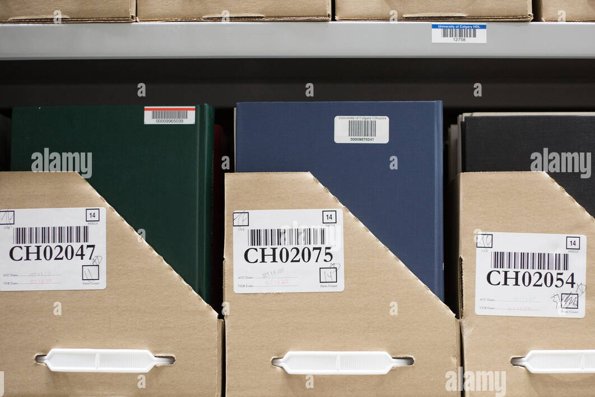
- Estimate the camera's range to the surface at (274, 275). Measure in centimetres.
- 66.4 cm
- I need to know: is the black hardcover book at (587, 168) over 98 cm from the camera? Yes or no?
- no
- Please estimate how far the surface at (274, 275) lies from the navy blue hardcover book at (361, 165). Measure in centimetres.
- 14.5 cm
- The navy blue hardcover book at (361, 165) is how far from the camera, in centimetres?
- 68.5 cm
